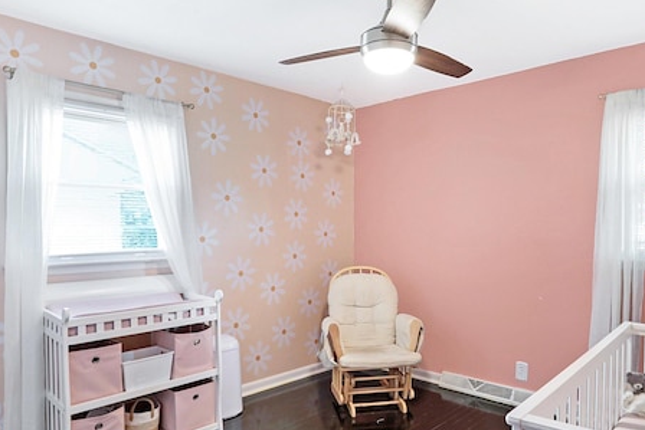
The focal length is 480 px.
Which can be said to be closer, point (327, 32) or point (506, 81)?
point (327, 32)

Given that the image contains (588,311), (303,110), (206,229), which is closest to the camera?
(588,311)

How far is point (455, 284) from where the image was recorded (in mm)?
3591

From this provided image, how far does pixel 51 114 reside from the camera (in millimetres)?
2682

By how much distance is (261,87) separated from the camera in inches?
146

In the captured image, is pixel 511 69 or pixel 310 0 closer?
pixel 310 0

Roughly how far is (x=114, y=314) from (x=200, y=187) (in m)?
1.09

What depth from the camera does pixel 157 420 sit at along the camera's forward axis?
8.92ft

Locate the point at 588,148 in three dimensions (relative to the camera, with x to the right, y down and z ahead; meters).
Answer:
(1.67, -0.42, 2.87)

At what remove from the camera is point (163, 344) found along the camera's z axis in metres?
2.95

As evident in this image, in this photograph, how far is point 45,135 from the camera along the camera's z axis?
2.66 meters

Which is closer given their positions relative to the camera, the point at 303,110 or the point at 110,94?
the point at 110,94

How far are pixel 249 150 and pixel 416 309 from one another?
6.06ft

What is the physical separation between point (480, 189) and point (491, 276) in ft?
2.14

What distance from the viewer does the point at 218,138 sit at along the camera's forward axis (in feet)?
11.3

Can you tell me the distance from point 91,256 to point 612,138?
3140mm

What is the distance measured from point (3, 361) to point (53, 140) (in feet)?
3.86

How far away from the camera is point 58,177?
2.75 metres

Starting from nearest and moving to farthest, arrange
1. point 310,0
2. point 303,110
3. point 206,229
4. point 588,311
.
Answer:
point 310,0 → point 588,311 → point 206,229 → point 303,110

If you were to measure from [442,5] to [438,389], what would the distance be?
2.70 metres

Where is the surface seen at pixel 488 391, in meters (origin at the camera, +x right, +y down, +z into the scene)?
(1.22, 1.29, 3.34)

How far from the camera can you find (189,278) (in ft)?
10.2

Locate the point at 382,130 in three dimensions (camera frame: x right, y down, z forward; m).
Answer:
(0.53, -0.74, 4.13)
